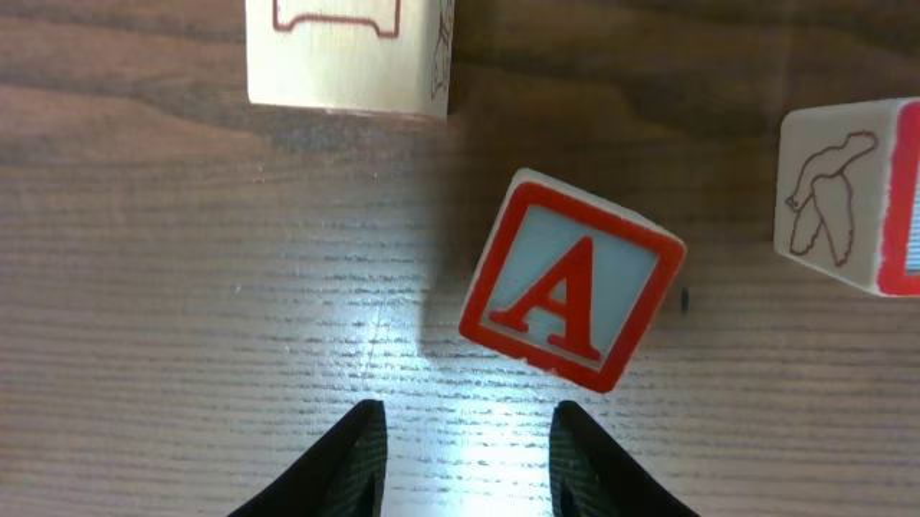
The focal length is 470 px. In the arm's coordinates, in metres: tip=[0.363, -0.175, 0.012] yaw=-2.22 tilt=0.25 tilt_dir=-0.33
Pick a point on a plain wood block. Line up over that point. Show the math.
Plain wood block: at (848, 229)
Going straight down, the gripper lands at: (466, 375)
Gap right in the picture ≈ 0.065 m
Gap up in the picture ≈ 0.042 m
Picture right, in the arm's axes = (cos(yaw), sin(yaw)) = (cos(-2.22), sin(-2.22)) = (-0.605, -0.797)
Picture up, in the arm's axes = (-sin(yaw), cos(yaw)) = (0.797, -0.605)
Move = gap right · picture right + gap up · picture up = 0.065 · (-0.605, -0.797) + 0.042 · (0.797, -0.605) = (-0.006, -0.077) m
Target = tip + move = (0.363, -0.175) + (-0.006, -0.077) = (0.357, -0.252) m
Distance to move = √((-0.006)² + (-0.077)²) = 0.077 m
Lined up before the move (within 0.02 m)? 0.077 ≥ 0.02, so no
